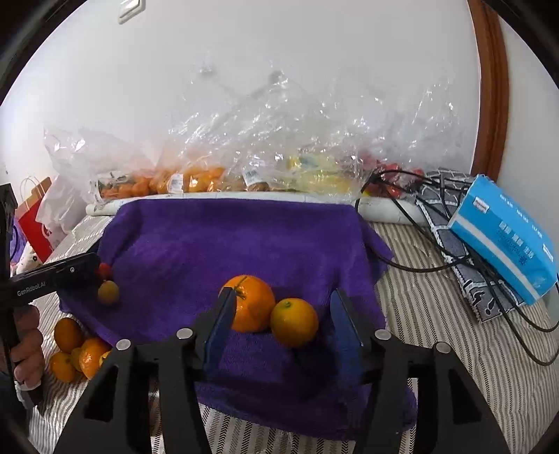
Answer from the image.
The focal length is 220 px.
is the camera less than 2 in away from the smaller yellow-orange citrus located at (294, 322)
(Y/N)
N
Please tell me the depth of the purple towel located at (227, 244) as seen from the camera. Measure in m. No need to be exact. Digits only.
0.24
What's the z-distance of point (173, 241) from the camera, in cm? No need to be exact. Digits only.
25
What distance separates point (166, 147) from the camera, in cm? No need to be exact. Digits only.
37
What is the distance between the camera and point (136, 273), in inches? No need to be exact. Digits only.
8
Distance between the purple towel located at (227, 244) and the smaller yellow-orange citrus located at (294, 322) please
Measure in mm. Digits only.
141
